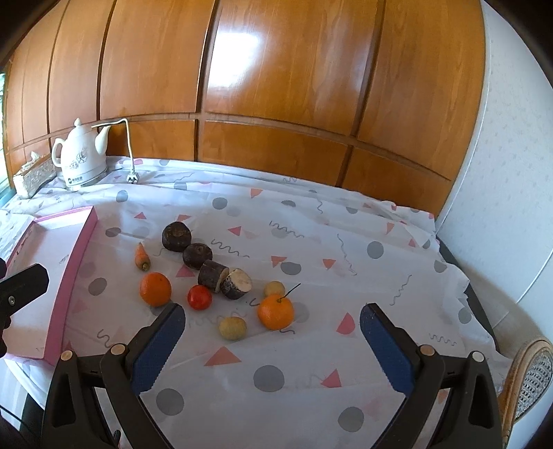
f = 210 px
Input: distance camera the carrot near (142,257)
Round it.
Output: roughly 24 cm
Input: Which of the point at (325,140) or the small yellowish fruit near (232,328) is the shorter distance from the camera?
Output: the small yellowish fruit near (232,328)
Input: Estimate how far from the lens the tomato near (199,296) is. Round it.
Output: roughly 22 cm
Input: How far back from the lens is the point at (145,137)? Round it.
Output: roughly 49 cm
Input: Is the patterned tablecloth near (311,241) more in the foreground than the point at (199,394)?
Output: no
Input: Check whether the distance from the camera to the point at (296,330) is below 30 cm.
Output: yes
